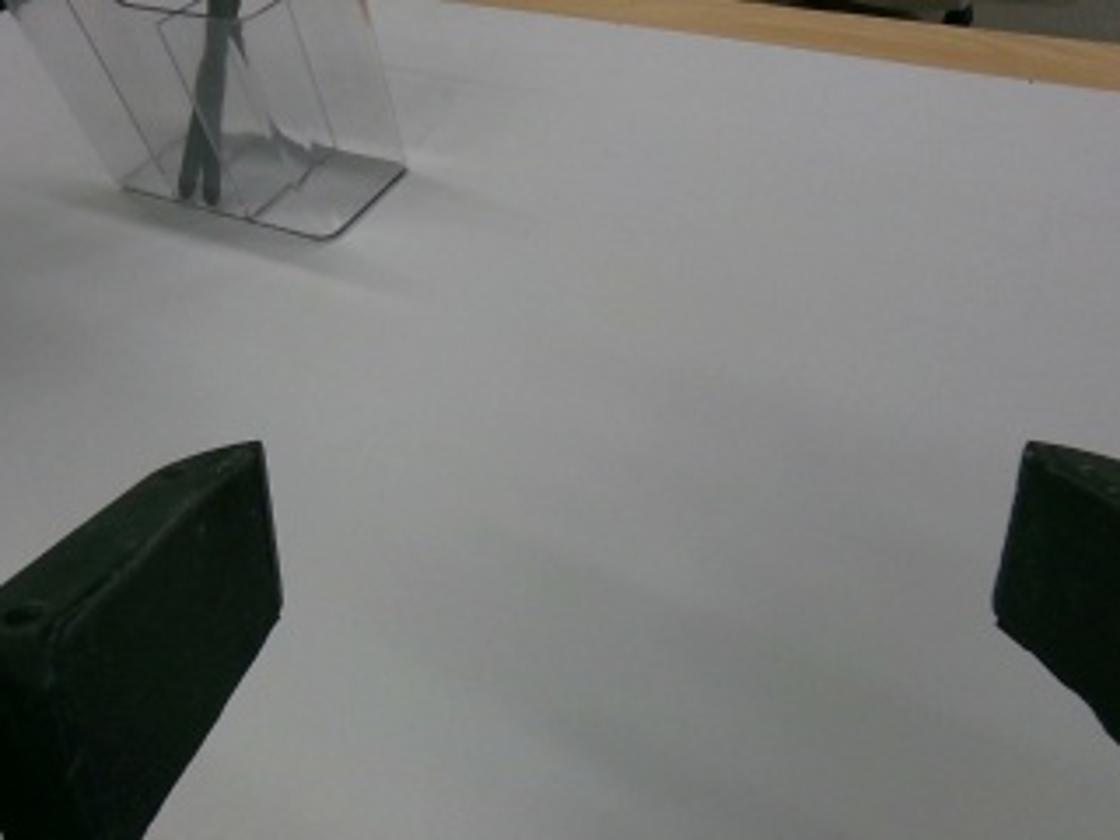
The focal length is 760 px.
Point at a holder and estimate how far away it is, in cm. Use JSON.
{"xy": [299, 106], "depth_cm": 26.7}
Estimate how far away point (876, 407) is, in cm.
22.4
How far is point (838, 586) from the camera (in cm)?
18.9
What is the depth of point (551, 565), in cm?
19.9
